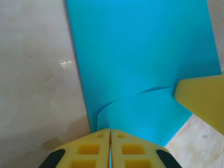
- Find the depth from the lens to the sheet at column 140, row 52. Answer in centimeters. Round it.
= 10
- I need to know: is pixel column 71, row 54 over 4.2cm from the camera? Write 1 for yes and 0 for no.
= 1
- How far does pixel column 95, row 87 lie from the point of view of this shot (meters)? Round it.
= 0.08
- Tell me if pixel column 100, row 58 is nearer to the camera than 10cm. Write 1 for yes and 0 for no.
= 1
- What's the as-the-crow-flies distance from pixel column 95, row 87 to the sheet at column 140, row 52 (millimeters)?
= 40
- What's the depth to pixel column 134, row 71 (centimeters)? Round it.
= 10
